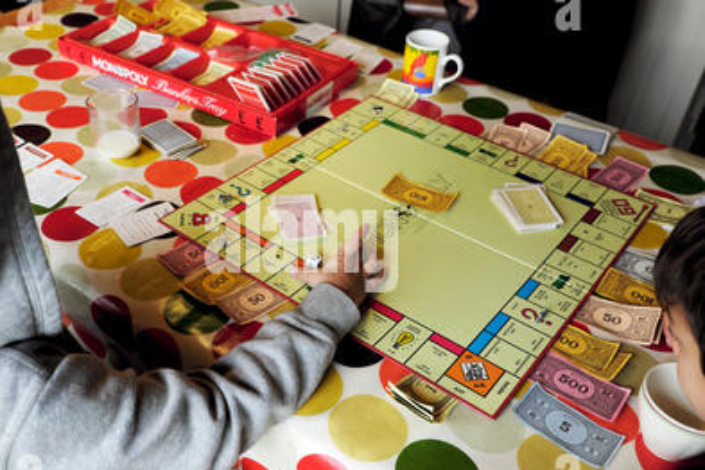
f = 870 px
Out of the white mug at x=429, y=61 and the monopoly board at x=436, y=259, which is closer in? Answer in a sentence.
The monopoly board is the nearer one.
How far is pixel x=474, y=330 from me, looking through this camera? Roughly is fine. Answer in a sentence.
The depth is 92 centimeters.
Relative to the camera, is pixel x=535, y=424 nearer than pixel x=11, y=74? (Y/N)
Y.
